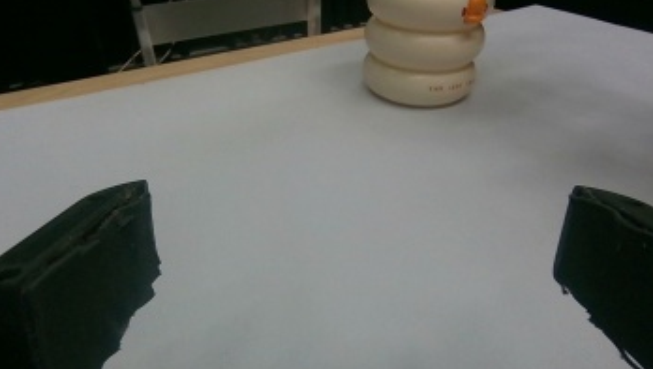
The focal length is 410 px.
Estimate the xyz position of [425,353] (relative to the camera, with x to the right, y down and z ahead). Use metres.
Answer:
(0.042, 0.073, 0.177)

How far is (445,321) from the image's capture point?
19.0cm

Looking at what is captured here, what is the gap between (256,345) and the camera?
0.178 metres

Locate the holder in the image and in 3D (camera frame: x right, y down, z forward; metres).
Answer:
(426,38), at (0.079, -0.115, 0.321)

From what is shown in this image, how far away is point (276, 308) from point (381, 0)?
0.252 m

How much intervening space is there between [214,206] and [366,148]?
0.121 meters

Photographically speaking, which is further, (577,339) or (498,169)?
(498,169)

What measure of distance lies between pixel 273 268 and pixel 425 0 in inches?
8.95

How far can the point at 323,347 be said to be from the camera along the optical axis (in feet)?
0.585

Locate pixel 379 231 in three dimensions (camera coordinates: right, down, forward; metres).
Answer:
(0.031, 0.027, 0.236)

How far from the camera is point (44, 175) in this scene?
0.275 meters

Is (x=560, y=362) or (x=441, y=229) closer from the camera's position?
(x=560, y=362)

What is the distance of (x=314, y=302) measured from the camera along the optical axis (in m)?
0.196

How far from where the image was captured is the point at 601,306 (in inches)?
3.02

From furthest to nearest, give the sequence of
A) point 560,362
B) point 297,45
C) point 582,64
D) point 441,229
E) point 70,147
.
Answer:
point 297,45 → point 582,64 → point 70,147 → point 441,229 → point 560,362

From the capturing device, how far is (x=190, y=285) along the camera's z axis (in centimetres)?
20.3

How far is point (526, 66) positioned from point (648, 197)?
0.219m

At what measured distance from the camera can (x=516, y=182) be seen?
27.5cm
